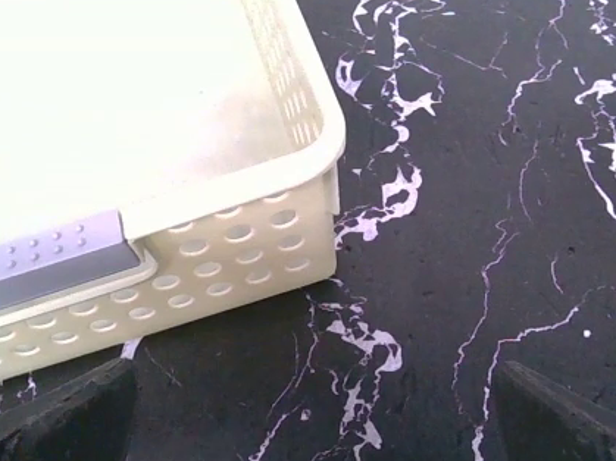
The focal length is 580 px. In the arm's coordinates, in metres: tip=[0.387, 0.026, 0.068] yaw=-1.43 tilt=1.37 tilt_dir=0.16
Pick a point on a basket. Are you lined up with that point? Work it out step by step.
Basket: pixel (100, 129)
Where the gripper would land, going straight down: (332, 439)
Gap right in the picture ≈ -0.112 m
Gap up in the picture ≈ 0.154 m
Picture right, in the arm's axes = (cos(yaw), sin(yaw)) = (cos(-1.43), sin(-1.43)) = (0.140, -0.990)
Picture up, in the arm's axes = (-sin(yaw), cos(yaw)) = (0.990, 0.140)
Move = gap right × picture right + gap up × picture up = -0.112 × (0.140, -0.990) + 0.154 × (0.990, 0.140) = (0.137, 0.132) m
New position = tip + move = (0.387, 0.026) + (0.137, 0.132) = (0.524, 0.158) m
Distance to move = √(0.137² + 0.132²) = 0.190 m
Lined up (within 0.02 m)? 0.190 ≥ 0.02, so no
